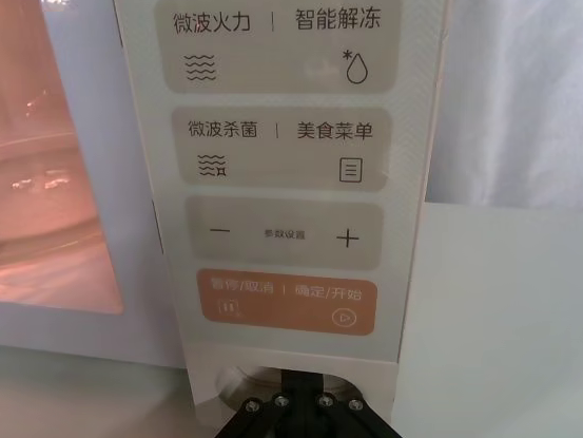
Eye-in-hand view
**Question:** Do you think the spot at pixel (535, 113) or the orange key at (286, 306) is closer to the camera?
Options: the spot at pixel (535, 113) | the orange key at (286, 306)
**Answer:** the orange key at (286, 306)

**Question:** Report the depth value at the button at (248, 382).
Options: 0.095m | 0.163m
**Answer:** 0.163m

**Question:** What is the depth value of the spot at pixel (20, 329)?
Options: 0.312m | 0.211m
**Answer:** 0.211m

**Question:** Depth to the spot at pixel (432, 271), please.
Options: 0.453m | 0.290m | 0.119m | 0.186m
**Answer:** 0.290m

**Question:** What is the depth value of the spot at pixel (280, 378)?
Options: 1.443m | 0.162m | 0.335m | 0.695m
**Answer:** 0.162m

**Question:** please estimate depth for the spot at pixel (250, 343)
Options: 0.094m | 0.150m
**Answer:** 0.150m

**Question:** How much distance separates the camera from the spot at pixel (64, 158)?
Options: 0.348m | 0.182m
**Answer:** 0.348m

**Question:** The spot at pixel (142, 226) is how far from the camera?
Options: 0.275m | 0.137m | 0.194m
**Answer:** 0.137m

